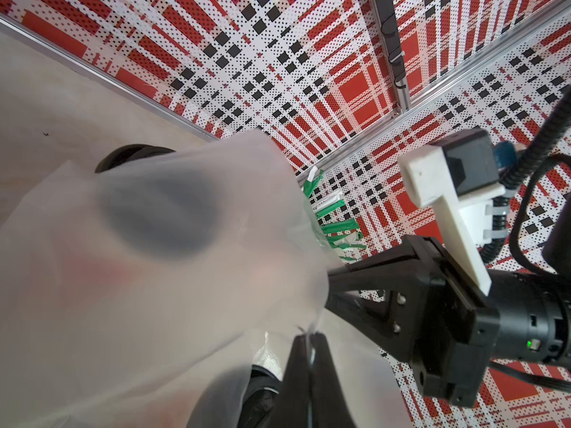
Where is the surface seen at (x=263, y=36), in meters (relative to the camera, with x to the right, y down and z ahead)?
(-0.040, -0.329, 0.476)

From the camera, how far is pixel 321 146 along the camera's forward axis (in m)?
0.811

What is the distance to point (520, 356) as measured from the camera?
137 millimetres

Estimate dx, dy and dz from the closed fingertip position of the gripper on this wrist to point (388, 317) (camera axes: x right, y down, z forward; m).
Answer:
(0.066, 0.021, 0.074)

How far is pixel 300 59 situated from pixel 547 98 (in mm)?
642

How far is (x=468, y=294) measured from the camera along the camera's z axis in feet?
0.436

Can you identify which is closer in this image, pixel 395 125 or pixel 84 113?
pixel 84 113

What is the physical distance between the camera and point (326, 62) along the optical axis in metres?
0.553

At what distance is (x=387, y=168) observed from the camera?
0.758 meters

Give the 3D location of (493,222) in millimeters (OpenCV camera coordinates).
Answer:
(132, 5, 140)

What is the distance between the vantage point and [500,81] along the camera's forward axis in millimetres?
617

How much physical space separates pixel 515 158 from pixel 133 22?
1.788 feet

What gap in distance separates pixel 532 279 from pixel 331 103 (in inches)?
24.21

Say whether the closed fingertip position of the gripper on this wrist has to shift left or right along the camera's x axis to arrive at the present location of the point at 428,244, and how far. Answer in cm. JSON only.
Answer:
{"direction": "right", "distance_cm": 10.3}

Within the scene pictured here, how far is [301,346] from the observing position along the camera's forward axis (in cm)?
8.5

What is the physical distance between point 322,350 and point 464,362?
0.102m

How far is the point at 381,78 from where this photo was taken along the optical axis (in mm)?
626

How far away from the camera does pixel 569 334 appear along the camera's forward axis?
12.5 centimetres

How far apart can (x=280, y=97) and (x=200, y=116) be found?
0.200 meters

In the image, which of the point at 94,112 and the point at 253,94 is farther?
the point at 253,94

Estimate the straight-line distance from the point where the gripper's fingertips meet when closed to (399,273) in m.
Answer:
0.090

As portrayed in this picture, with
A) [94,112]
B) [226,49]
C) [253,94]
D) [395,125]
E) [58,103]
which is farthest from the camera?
[395,125]

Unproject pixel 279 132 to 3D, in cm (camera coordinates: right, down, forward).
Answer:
(-1.3, -22.5, 71.4)

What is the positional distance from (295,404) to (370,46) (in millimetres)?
662

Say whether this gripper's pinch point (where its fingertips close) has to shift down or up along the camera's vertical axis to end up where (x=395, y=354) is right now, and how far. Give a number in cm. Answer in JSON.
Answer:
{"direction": "down", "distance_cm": 4.2}

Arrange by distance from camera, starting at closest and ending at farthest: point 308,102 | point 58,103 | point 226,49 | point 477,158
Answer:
point 477,158 < point 58,103 < point 226,49 < point 308,102

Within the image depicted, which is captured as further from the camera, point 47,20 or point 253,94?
point 253,94
